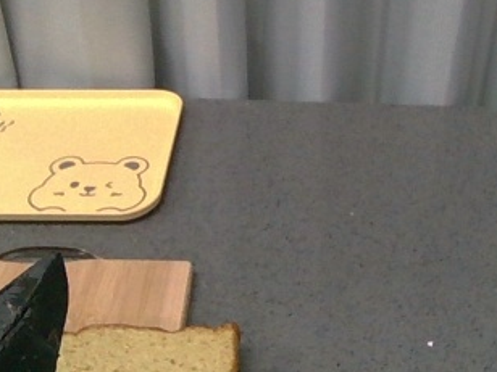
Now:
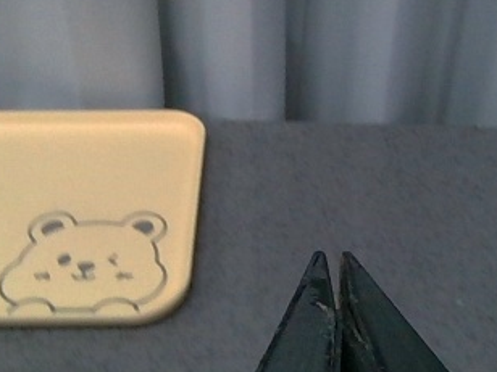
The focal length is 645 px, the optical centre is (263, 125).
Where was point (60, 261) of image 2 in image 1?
[71, 185]
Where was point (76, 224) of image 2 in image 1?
[84, 163]
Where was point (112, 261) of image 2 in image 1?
[108, 186]
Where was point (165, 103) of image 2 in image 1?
[155, 86]
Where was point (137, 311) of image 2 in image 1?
[123, 214]
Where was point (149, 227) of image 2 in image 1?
[136, 166]
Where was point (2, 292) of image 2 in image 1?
[31, 202]
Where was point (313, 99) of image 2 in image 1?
[270, 83]
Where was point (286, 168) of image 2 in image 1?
[242, 131]
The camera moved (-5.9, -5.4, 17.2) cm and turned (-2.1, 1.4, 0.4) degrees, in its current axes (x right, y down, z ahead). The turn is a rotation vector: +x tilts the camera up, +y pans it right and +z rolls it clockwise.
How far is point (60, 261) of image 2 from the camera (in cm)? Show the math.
Same point in image 1: (71, 185)
Lens distortion: small
With the camera's turn undone = (71, 185) rotated by (2.1, -1.4, -0.4) degrees = (55, 163)
Disparity in y = 163 - 261 = -98 px
Pixels from centre = 163 - 125 = 38 px
Depth = (focal length × move down - pixels from centre × move ahead) / disparity = (645 × (-5.4) - 38 × 17.2) / (-98) = (-3483 - 653.6) / (-98) = -4136.6 / (-98) = 42.2 cm
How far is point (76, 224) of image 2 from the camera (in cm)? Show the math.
Same point in image 1: (84, 163)
Lens distortion: small
With the camera's turn undone = (84, 163) rotated by (2.1, -1.4, -0.4) degrees = (67, 141)
Disparity in y = 141 - 224 = -83 px
Pixels from centre = 141 - 125 = 16 px
Depth = (focal length × move down - pixels from centre × move ahead) / disparity = (645 × (-5.4) - 16 × 17.2) / (-83) = (-3483 - 275.2) / (-83) = -3758.2 / (-83) = 45.3 cm
